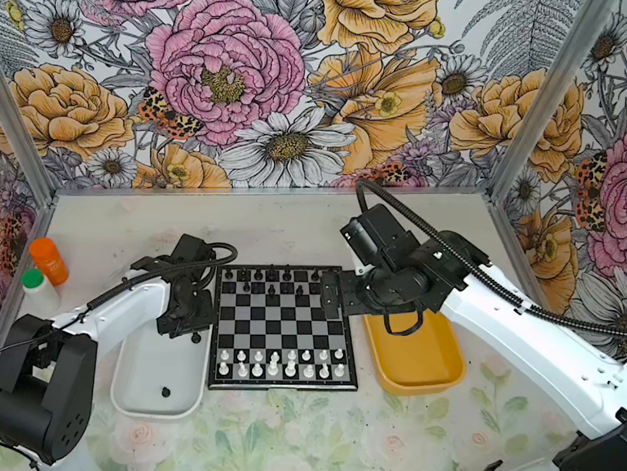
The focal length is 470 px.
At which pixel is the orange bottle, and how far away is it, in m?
(47, 257), 1.002 m
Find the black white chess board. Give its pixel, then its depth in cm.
(271, 327), 97.2 cm
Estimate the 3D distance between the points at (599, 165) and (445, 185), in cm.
40.4
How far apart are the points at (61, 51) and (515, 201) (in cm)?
113.9
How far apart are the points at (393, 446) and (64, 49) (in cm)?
100.6
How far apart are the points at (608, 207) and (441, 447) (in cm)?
55.4
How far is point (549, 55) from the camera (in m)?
1.010
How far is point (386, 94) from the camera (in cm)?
108.0
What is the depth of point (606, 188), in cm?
91.0
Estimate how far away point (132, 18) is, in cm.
94.7
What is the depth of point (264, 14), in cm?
94.1
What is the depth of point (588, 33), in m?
0.942
